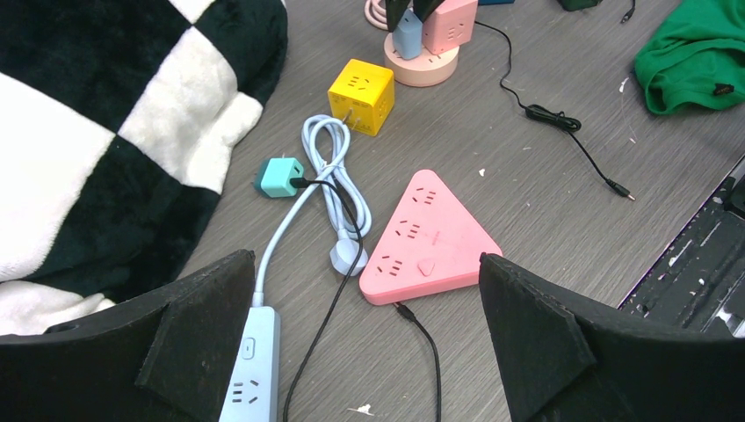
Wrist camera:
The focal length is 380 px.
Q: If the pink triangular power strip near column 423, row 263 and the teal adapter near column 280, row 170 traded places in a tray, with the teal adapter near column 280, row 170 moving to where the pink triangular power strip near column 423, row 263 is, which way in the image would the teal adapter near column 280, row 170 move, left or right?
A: Right.
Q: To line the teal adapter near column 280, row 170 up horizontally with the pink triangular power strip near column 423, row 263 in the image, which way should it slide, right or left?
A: Right.
